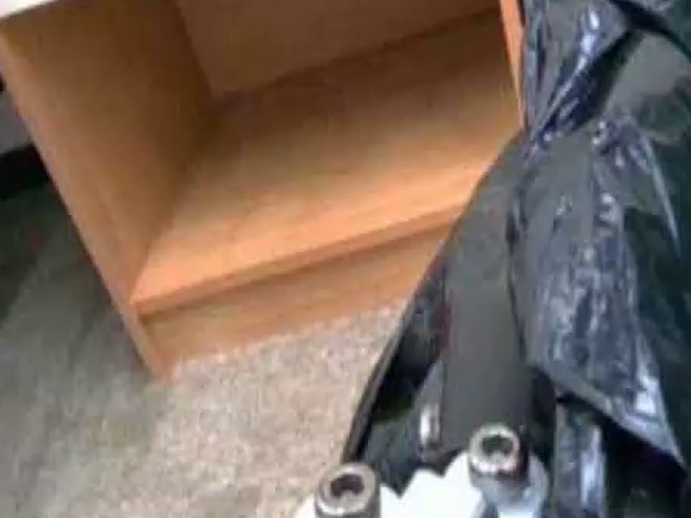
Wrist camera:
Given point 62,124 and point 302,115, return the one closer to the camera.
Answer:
point 62,124
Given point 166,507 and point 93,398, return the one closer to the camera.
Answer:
point 166,507
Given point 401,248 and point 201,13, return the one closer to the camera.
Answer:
point 401,248
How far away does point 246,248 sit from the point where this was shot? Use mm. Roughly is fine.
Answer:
715
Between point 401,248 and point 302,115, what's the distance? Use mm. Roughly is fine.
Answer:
229
